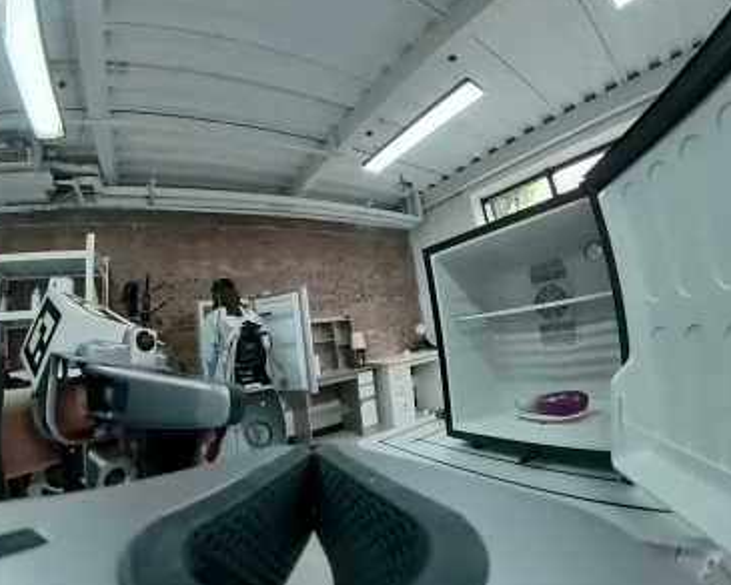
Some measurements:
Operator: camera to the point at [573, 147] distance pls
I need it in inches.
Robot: 108.4 in
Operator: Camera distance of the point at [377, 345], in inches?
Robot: 152.5 in
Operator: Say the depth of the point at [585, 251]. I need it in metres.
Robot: 0.630 m
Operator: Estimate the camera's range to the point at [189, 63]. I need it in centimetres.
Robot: 152.1 cm
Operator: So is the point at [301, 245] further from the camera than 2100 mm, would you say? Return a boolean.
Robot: True
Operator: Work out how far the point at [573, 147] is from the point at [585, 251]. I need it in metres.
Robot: 3.068 m
